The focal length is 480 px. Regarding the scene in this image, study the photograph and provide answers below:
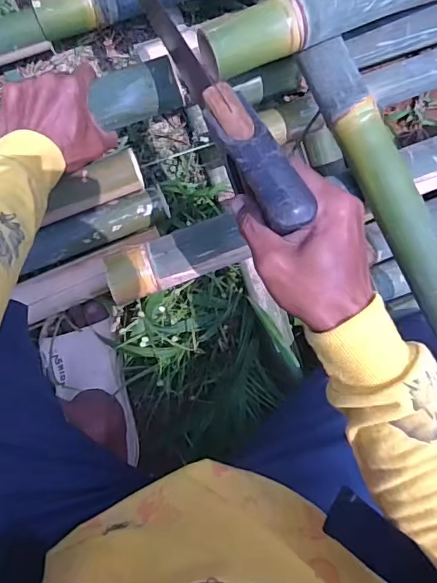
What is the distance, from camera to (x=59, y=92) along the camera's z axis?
427 mm

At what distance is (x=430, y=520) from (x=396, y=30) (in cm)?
53.7

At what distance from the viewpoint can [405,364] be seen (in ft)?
1.044

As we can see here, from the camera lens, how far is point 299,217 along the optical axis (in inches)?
11.84

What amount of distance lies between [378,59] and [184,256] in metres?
0.355

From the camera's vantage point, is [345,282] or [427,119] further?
[427,119]

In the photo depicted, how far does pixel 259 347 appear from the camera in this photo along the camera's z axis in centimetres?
69.5

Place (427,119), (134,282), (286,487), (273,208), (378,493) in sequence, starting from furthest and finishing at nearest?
(427,119) > (134,282) > (286,487) > (378,493) > (273,208)

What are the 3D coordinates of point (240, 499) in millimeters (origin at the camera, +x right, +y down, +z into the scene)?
(17, 172, 417)

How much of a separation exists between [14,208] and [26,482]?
0.225m

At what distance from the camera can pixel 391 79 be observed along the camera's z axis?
1.927ft

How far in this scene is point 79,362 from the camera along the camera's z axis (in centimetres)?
62.1

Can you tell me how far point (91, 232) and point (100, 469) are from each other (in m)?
0.283

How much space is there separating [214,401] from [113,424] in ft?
0.460

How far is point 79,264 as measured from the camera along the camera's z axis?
610 millimetres

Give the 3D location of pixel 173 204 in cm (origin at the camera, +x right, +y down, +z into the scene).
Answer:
(-6.5, -12.3, 65.6)

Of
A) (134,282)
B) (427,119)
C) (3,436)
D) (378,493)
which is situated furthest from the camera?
(427,119)

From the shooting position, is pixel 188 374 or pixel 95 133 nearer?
pixel 95 133

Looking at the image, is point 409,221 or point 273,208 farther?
point 409,221

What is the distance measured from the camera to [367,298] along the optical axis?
32.6 centimetres

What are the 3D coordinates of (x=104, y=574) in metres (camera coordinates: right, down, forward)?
(-0.073, 0.177, 0.313)

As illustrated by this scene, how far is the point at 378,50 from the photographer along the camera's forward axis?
1.909 ft

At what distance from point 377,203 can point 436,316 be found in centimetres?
12.9
